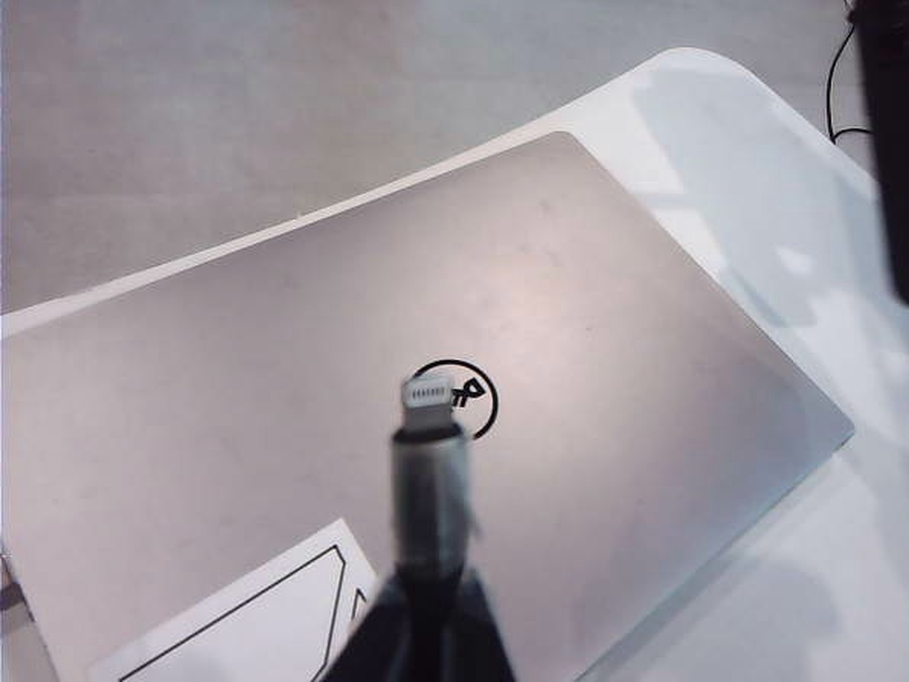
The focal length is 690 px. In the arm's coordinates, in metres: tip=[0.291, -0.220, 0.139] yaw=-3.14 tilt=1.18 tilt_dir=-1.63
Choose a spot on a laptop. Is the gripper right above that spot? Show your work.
Laptop: at (205, 415)
Where the gripper would land: (433, 595)
Error right in the picture ≈ -0.086 m
Error up in the picture ≈ 0.108 m
Picture right, in the arm's axes = (cos(yaw), sin(yaw)) = (cos(-3.14), sin(-3.14)) = (-1.000, -0.002)
Picture up, in the arm's axes = (-sin(yaw), cos(yaw)) = (0.002, -1.000)
Move = error right × picture right + error up × picture up = -0.086 × (-1.000, -0.002) + 0.108 × (0.002, -1.000) = (0.086, -0.108) m
Goal = tip + move = (0.291, -0.220) + (0.086, -0.108) = (0.377, -0.328) m
Distance to move = √(0.086² + (-0.108)²) = 0.138 m
Lined up (within 0.02 m)? 0.138 ≥ 0.02, so no
